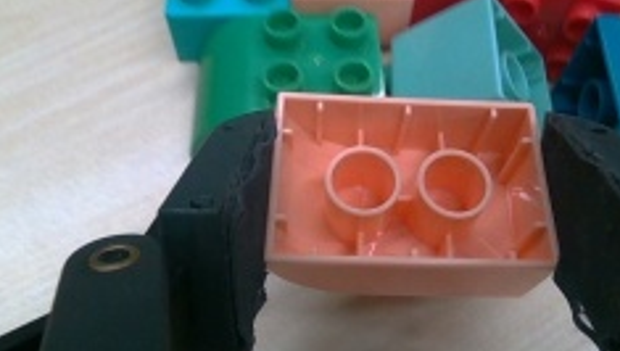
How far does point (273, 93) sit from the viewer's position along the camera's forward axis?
0.425 ft

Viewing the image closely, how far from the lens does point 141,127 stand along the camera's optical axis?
0.503 ft

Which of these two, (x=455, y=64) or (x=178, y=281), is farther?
(x=455, y=64)

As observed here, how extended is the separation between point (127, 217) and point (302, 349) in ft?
0.170

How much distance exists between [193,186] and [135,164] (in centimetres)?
7.6

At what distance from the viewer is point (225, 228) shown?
7.2 cm

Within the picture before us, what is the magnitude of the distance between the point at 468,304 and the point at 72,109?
0.112 m

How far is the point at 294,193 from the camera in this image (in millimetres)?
97

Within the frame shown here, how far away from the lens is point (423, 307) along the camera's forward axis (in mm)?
129

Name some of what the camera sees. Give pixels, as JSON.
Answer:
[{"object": "salmon-orange brick", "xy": [407, 209]}]

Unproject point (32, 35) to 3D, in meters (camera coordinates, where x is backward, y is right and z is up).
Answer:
(-0.169, -0.079, 0.040)

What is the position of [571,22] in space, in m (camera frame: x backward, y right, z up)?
(-0.137, 0.066, 0.038)

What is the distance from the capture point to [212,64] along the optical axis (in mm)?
146

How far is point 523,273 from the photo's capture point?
8.5cm

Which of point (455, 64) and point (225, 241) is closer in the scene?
point (225, 241)

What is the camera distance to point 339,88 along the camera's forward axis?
0.130 meters

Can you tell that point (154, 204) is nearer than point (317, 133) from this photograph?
No
